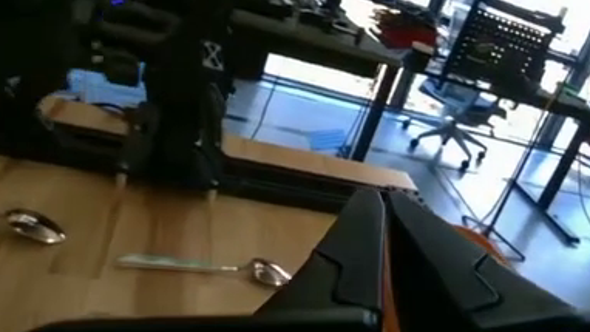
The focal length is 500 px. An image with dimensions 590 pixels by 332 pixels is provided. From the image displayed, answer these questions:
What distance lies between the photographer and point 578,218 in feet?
10.553

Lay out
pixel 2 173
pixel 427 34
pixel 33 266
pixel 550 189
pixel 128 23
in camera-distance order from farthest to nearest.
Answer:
pixel 550 189, pixel 427 34, pixel 128 23, pixel 2 173, pixel 33 266

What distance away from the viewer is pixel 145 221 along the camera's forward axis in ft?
1.878

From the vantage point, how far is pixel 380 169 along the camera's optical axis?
86.4cm

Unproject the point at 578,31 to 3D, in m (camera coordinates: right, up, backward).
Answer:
(2.278, 1.074, -3.733)

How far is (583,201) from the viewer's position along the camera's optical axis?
353.0 cm

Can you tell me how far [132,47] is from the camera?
951 mm

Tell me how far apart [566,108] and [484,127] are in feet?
3.659

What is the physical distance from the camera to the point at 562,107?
2.443 metres

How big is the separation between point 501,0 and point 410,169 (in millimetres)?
1341

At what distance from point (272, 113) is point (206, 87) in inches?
102.94

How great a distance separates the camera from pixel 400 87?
3.649 m

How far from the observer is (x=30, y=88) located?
0.413 metres

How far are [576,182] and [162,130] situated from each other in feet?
13.098

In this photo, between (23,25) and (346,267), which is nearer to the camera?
(346,267)

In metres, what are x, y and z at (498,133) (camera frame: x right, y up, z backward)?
(1.527, 0.240, -3.620)

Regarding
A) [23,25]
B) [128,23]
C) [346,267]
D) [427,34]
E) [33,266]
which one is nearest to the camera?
[346,267]

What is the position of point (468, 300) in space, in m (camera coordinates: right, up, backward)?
(0.021, -0.016, -0.061)

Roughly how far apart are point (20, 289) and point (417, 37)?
229.5cm

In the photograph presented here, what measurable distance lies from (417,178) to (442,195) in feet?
0.636

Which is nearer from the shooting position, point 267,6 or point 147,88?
point 147,88

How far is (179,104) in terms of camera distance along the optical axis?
0.602 metres

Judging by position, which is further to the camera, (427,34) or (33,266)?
(427,34)
